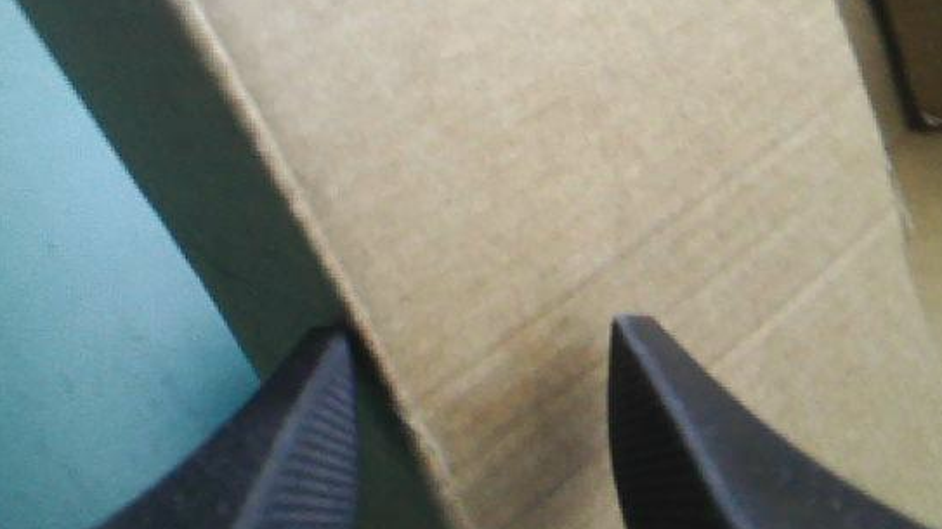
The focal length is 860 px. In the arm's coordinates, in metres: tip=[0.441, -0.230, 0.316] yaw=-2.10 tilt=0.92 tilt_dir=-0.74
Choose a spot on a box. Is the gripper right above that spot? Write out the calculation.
Box: pixel (472, 71)
Going straight down, the gripper lands at: (479, 390)
Gap right in the picture ≈ -0.005 m
Gap up in the picture ≈ 0.041 m
Picture right, in the arm's axes = (cos(yaw), sin(yaw)) = (cos(-2.10), sin(-2.10)) = (-0.505, -0.863)
Picture up, in the arm's axes = (-sin(yaw), cos(yaw)) = (0.863, -0.505)
Move = gap right × picture right + gap up × picture up = -0.005 × (-0.505, -0.863) + 0.041 × (0.863, -0.505) = (0.038, -0.016) m
Target = tip + move = (0.441, -0.230) + (0.038, -0.016) = (0.479, -0.246) m
Distance to move = √(0.038² + (-0.016)²) = 0.041 m
Lined up (within 0.02 m)? 0.041 ≥ 0.02, so no
